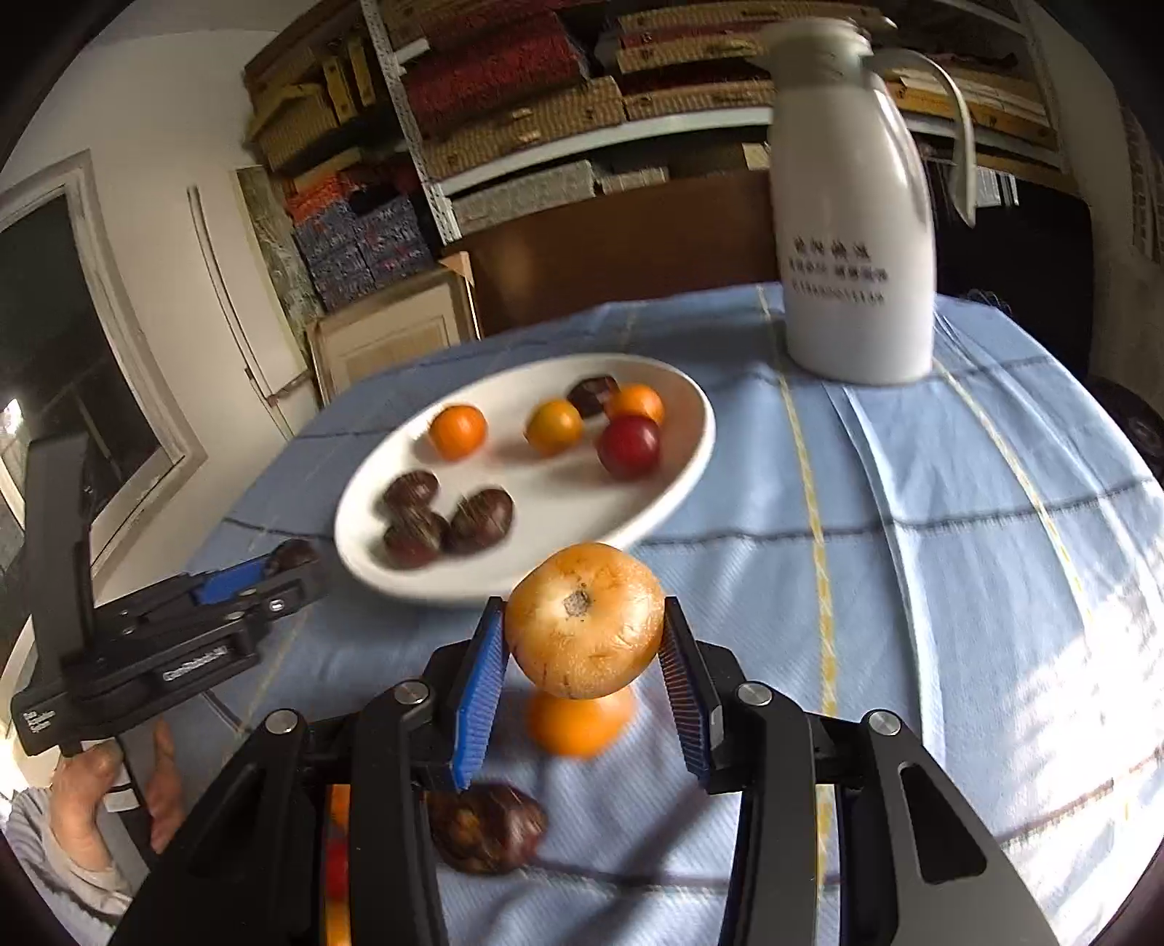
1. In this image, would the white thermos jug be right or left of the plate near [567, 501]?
Right.
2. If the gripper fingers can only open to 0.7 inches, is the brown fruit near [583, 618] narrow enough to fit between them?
No.
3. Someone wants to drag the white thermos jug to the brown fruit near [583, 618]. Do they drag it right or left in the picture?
Left.
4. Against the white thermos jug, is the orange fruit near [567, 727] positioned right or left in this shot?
Left.
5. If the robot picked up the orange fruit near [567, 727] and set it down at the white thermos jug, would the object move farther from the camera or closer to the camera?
Farther.
